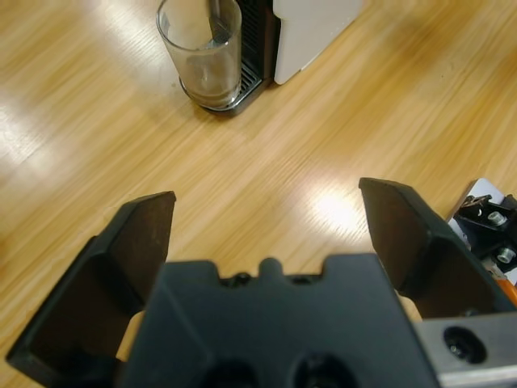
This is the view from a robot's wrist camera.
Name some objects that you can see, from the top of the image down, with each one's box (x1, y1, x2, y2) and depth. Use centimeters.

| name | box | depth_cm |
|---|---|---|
| clear drinking glass | [157, 0, 242, 108] | 25.7 |
| black and white coffee machine | [200, 0, 362, 116] | 24.1 |
| black metal bracket | [454, 196, 517, 272] | 26.1 |

